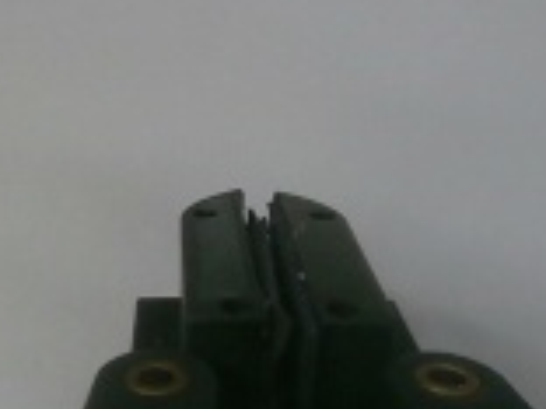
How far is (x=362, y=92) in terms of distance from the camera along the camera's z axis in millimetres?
196

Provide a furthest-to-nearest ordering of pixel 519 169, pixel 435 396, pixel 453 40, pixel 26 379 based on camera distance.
pixel 453 40, pixel 519 169, pixel 26 379, pixel 435 396

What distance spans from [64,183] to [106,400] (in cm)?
12.3

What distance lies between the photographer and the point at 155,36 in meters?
0.210

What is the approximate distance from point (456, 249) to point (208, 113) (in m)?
0.069

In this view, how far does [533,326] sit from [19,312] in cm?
10.9

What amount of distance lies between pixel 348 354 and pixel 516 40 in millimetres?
148

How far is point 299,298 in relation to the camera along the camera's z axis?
8.4cm

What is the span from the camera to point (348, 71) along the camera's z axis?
200 millimetres

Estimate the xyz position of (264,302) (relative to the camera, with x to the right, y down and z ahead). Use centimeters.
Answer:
(-0.1, 1.0, 8.1)

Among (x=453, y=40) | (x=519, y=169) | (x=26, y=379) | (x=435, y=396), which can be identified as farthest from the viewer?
(x=453, y=40)

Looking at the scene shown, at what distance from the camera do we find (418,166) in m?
0.184

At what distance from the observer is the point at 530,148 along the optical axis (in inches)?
7.29

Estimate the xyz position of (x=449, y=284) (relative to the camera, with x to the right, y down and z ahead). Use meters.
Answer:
(0.037, 0.017, 0.167)

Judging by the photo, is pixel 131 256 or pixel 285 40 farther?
pixel 285 40

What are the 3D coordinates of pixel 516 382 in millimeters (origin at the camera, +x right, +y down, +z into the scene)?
(47, 35, 155)

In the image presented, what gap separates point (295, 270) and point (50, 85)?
5.35 inches

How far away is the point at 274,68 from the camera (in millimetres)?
202

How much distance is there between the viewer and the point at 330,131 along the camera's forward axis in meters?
0.190

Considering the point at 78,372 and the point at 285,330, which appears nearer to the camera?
the point at 285,330

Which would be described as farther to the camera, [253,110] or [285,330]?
[253,110]

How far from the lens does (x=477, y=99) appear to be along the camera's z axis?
7.63 inches

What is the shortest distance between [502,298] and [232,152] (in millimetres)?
70
